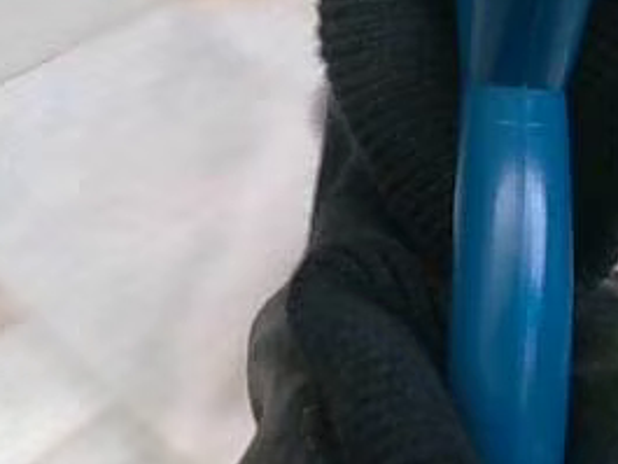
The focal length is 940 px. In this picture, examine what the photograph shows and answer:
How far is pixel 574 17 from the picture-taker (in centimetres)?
6.8

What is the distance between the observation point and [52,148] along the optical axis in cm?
87.8

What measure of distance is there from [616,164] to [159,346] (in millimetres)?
743

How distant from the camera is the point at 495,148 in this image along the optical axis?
71mm

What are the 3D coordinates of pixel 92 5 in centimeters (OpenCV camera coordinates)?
(-20.6, -21.5, 92.9)

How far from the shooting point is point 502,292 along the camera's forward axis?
0.223 ft

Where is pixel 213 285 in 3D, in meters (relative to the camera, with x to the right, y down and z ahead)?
(-0.082, 0.048, 0.822)

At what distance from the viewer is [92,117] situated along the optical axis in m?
0.888

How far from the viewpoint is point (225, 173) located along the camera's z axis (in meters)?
0.866

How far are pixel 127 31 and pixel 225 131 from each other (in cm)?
14.2

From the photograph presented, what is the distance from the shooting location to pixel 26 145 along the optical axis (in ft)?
2.885

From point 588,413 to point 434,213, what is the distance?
2.3 cm

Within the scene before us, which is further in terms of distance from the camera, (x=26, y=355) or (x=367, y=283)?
(x=26, y=355)

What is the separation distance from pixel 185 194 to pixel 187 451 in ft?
0.763

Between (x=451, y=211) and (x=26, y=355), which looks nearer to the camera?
(x=451, y=211)

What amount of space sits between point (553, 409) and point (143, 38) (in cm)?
89.0

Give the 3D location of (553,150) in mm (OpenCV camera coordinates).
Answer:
(19, -6, 71)

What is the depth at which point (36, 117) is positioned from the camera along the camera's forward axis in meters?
0.890

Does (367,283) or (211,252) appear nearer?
(367,283)

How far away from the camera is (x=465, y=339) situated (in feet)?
0.225
